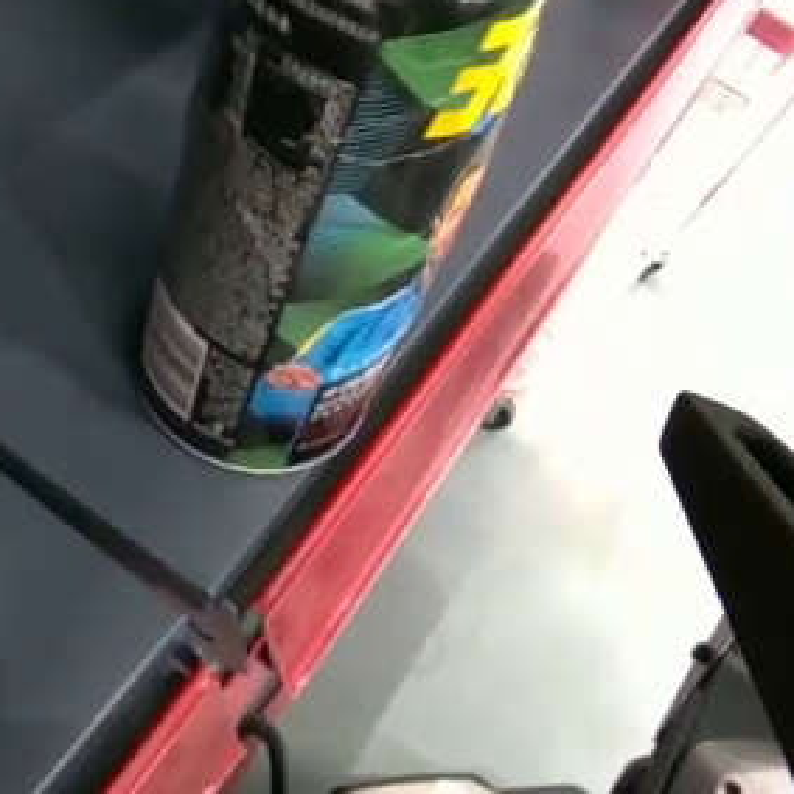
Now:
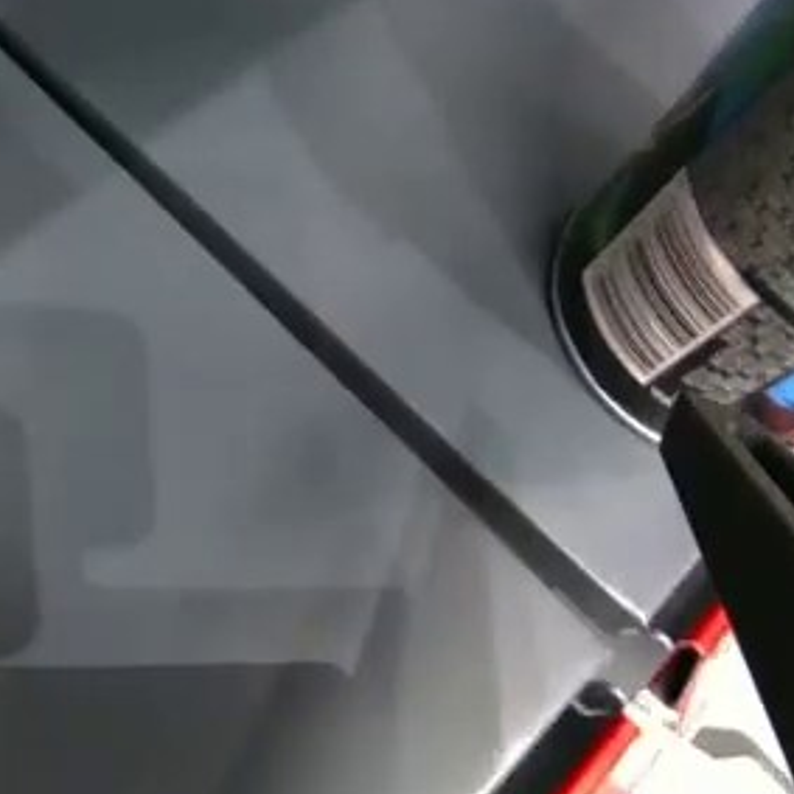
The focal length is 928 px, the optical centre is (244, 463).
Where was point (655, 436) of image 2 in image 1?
[214, 460]
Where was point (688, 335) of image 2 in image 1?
[191, 378]
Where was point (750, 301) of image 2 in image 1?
[205, 346]
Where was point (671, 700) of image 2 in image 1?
[240, 646]
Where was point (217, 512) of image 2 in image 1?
out of view
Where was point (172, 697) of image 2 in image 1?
out of view
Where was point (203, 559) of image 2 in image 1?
out of view
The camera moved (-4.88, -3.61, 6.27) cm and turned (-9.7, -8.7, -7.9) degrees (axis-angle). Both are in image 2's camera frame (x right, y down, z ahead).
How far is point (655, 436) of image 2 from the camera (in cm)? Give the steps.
Same point in image 1: (214, 460)
Lens distortion: small
With the camera's turn undone = (214, 460) rotated by (9.7, 8.7, 7.9) degrees = (368, 307)
Shift in x = 368 - 655 = -287 px
Pixels from centre = 368 - 244 = 124 px
Depth = (focal length × move right - pixels from centre × move ahead) / shift = (928 × (-4.88) - 124 × 6.27) / (-287) = (-4528.64 - 777.48) / (-287) = -5306.12 / (-287) = 18.5 cm
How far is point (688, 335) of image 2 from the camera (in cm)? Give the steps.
Same point in image 1: (191, 378)
Lens distortion: small
With the camera's turn undone = (191, 378) rotated by (9.7, 8.7, 7.9) degrees = (356, 218)
Shift in x = 356 - 688 = -332 px
Pixels from centre = 356 - 244 = 112 px
Depth = (focal length × move right - pixels from centre × move ahead) / shift = (928 × (-4.88) - 112 × 6.27) / (-332) = (-4528.64 - 702.24) / (-332) = -5230.88 / (-332) = 15.8 cm
